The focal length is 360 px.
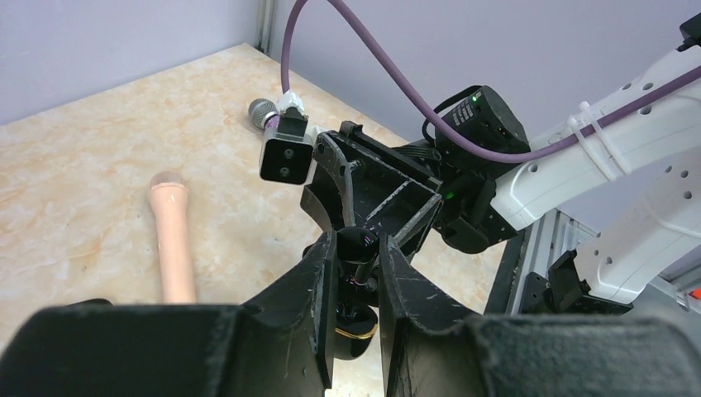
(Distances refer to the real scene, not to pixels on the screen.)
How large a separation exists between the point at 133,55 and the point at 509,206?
2.134ft

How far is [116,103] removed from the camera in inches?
22.99

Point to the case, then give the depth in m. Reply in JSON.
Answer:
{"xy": [368, 329], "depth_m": 0.170}

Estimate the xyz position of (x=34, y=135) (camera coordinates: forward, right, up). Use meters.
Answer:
(0.498, -0.454, 0.089)

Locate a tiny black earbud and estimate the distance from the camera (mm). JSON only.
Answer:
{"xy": [360, 246], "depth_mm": 142}

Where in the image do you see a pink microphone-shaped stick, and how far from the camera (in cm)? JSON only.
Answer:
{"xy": [172, 240], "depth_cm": 42.1}

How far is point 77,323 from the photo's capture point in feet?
0.11

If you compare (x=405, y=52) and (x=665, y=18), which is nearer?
(x=665, y=18)

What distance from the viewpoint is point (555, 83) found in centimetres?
61.9

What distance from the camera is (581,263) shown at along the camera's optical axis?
437mm

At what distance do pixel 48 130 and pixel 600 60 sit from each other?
0.85 meters

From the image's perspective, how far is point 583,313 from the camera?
43.1cm

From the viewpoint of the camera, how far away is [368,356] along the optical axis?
43.2cm

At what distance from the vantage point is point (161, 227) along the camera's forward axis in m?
0.43

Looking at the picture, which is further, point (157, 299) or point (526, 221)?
point (157, 299)

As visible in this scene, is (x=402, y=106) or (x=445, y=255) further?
(x=402, y=106)

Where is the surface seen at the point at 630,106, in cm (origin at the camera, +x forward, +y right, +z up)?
(26.7, 20.7, 7.0)

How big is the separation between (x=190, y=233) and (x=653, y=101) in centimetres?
49.9

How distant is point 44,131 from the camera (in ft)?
1.67

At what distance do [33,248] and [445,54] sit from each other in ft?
2.27
